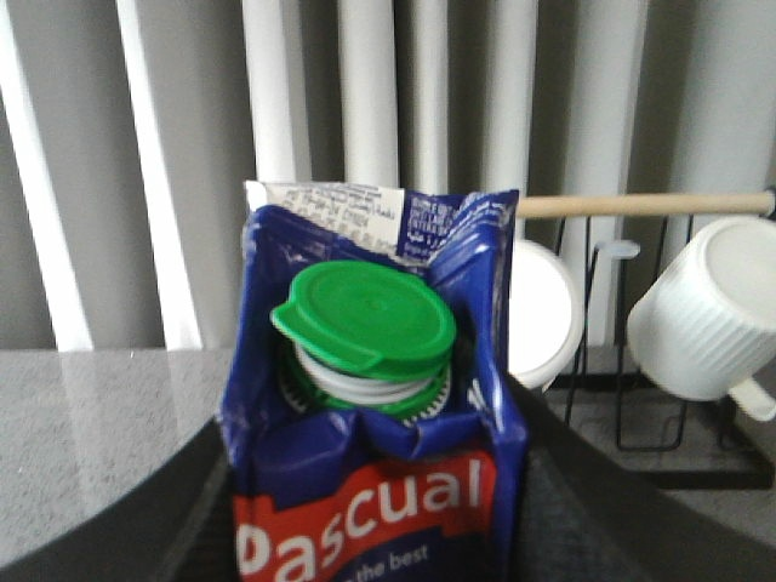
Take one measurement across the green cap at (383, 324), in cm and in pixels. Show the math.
Actual size ≈ 2.9 cm
Edges: (289, 296), (451, 345)
Size in pixels = √((451 − 289)² + (345 − 296)²) = 169 px
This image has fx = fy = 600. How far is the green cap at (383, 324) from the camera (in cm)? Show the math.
Distance from the camera = focal length × actual size / size in pixels = 600 × 2.9 / 169 = 10.3 cm
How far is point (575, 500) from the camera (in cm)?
7.1
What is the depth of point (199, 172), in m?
0.557
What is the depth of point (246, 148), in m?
0.581
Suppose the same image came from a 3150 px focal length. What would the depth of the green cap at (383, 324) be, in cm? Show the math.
Distance from the camera = focal length × actual size / size in pixels = 3150 × 2.9 / 169 = 54.1 cm
